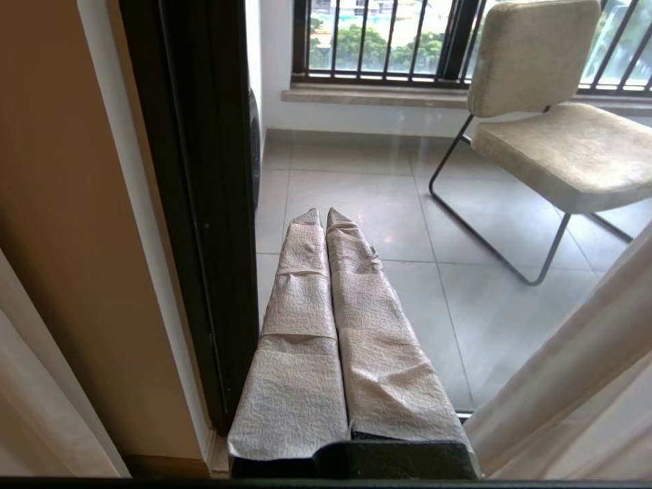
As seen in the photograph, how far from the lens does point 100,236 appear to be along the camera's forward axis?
0.521m

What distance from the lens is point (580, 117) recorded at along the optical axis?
1.705m

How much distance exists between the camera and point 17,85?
0.400 meters

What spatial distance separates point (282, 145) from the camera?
1.983 meters

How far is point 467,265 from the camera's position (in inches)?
64.09

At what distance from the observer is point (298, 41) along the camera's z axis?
1.869 metres

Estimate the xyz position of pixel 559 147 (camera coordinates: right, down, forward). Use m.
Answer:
(0.763, -0.315, 1.531)

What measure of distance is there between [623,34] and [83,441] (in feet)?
7.730

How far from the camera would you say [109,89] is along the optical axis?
0.428m

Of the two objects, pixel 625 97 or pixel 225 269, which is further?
pixel 625 97

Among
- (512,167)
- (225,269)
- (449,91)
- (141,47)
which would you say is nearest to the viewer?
(141,47)

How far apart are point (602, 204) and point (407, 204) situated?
657mm

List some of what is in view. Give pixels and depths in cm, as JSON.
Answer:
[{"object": "padded chair", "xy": [563, 123], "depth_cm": 167.4}]

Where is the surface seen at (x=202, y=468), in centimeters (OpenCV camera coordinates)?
(-28.5, 51.7, 98.6)

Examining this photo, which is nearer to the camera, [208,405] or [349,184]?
[208,405]

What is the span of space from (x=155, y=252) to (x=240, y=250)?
0.174m

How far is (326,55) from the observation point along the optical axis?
75.30 inches

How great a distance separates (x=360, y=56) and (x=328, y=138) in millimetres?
365
